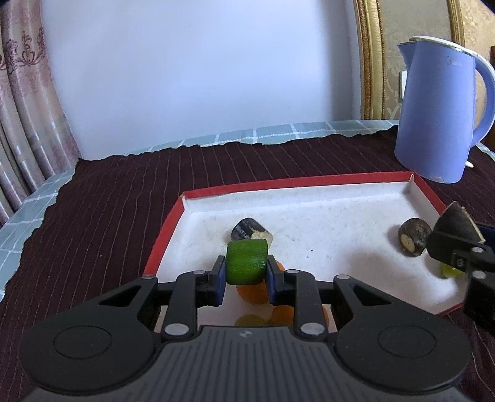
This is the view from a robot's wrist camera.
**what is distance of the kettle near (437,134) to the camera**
9.9 inches

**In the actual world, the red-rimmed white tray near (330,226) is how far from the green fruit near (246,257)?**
5.8 inches

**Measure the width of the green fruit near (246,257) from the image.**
1.0 inches

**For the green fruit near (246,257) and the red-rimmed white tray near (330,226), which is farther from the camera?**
the red-rimmed white tray

